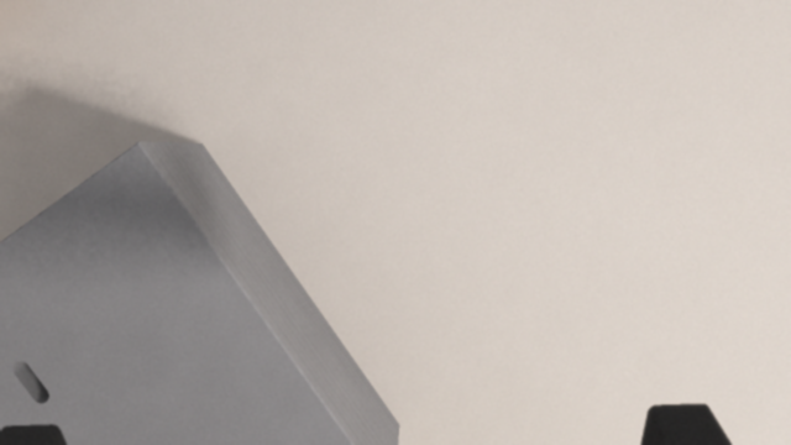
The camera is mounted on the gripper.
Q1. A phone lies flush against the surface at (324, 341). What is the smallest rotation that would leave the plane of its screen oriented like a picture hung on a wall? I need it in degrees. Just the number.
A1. 0

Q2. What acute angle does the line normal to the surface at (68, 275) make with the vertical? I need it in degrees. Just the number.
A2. 0

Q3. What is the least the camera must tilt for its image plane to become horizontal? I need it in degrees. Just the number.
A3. 7

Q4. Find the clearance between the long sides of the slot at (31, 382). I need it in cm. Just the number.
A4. 0.5

